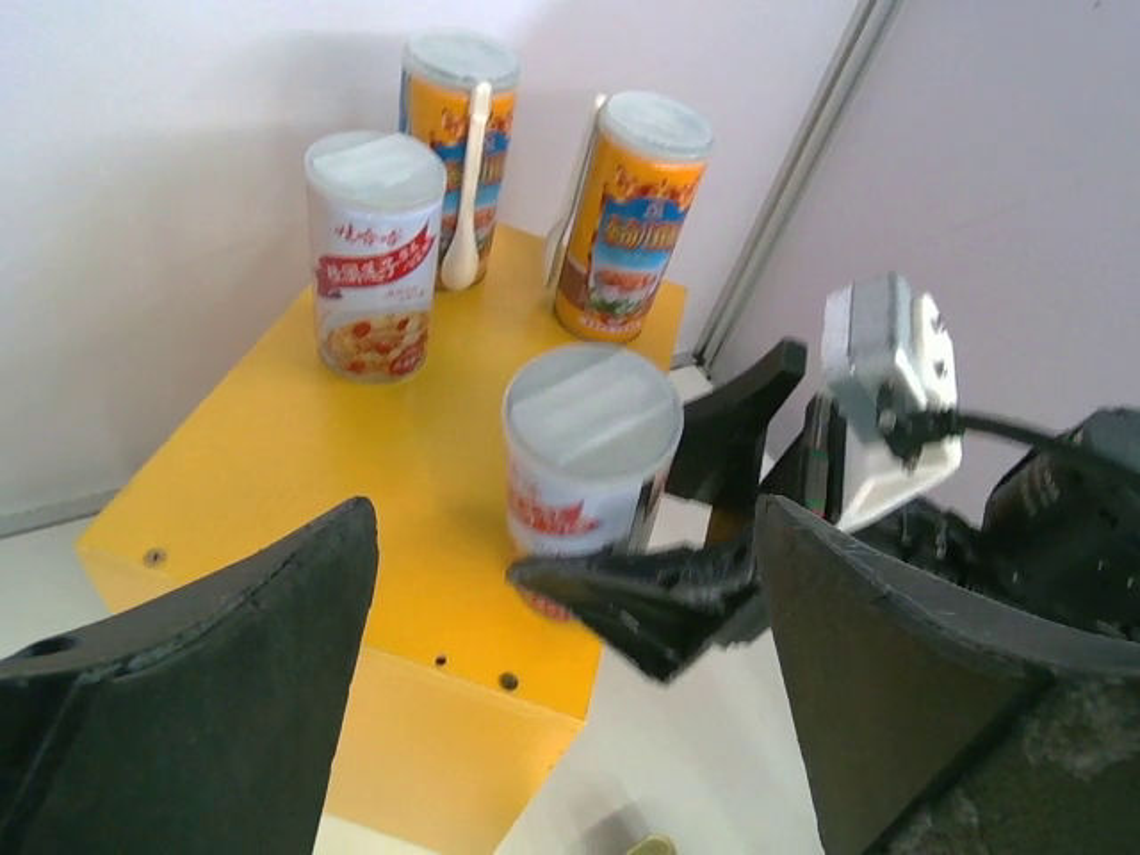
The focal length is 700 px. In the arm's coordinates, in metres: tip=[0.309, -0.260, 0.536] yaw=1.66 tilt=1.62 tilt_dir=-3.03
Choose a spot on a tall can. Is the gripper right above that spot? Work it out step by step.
Tall can: pixel (651, 141)
Spot straight below the gripper: (467, 773)
Offset right in the picture: about 0.052 m
Offset up in the picture: about 0.273 m
Picture right, in the arm's axes = (cos(yaw), sin(yaw)) = (cos(1.66), sin(1.66)) = (-0.089, 0.996)
Picture up, in the arm's axes = (-sin(yaw), cos(yaw)) = (-0.996, -0.089)
Move = offset right * picture right + offset up * picture up = 0.052 * (-0.089, 0.996) + 0.273 * (-0.996, -0.089) = (-0.277, 0.027) m
New position = tip + move = (0.309, -0.260) + (-0.277, 0.027) = (0.032, -0.233) m
Distance to move = sqrt((-0.277)^2 + 0.027^2) = 0.278 m
Lined up (within 0.02 m)? 0.278 >= 0.02, so no
